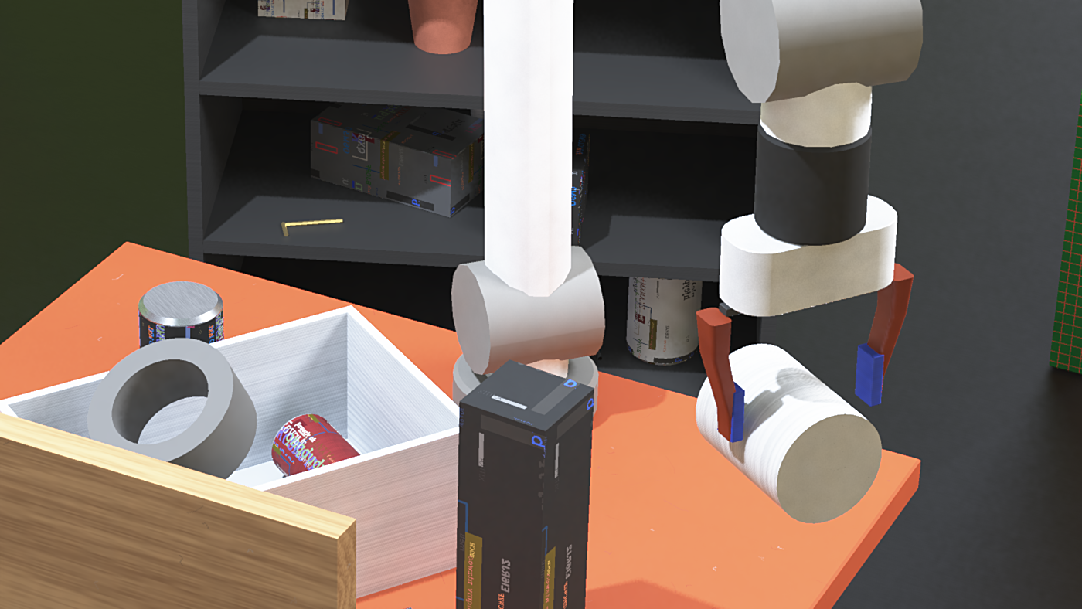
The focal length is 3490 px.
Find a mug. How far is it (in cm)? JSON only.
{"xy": [794, 437], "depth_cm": 223.5}
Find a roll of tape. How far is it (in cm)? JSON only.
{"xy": [168, 384], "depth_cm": 259.1}
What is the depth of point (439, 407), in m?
2.611
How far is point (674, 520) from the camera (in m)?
2.691
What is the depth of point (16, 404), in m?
2.589
